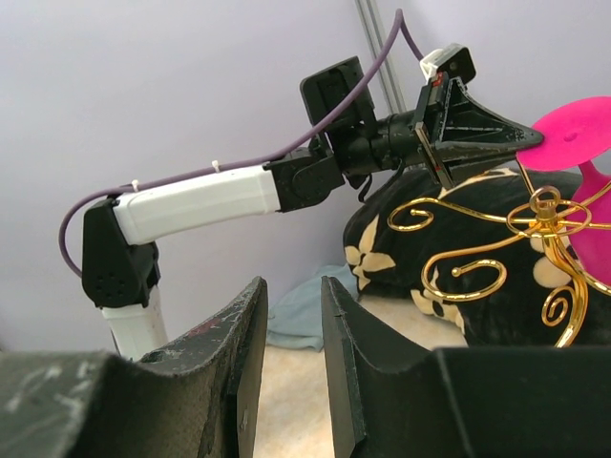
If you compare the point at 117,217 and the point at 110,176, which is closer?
the point at 117,217

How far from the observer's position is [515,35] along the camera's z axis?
61.7cm

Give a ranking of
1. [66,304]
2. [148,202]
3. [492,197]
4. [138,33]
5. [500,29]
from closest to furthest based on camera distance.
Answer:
1. [148,202]
2. [492,197]
3. [500,29]
4. [138,33]
5. [66,304]

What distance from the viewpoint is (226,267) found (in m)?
0.873

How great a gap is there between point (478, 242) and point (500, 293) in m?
0.080

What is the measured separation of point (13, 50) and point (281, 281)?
690mm

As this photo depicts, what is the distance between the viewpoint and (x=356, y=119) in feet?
1.313

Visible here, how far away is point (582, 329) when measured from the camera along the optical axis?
417 millimetres

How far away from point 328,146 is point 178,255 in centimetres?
53.3

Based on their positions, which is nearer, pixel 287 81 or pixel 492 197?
pixel 492 197

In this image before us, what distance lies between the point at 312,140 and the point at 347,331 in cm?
35.7

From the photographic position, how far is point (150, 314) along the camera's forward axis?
0.472m

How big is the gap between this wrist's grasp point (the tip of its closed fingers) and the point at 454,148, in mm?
243

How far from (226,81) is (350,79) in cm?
47.8

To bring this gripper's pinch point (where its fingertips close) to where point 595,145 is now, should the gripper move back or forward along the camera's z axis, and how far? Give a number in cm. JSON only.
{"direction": "forward", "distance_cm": 11.6}

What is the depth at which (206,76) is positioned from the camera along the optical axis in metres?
0.764

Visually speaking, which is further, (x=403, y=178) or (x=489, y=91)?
(x=403, y=178)

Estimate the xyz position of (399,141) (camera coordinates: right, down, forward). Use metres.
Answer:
(0.095, -0.092, 0.379)

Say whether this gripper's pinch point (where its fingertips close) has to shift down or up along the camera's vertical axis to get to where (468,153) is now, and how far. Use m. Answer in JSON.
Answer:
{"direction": "up", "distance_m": 0.090}

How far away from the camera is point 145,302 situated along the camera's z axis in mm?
462

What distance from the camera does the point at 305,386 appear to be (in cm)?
66.9

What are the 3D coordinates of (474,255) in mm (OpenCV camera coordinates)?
(245, 33, 539)

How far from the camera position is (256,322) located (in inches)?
4.03

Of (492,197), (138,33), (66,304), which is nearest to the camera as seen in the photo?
(492,197)

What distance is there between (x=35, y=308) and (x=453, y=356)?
0.906 metres

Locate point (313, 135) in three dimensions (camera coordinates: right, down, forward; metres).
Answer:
(0.009, -0.105, 0.407)

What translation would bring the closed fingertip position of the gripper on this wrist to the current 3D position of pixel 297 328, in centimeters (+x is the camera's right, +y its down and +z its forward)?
(-1.3, 18.3, 63.9)
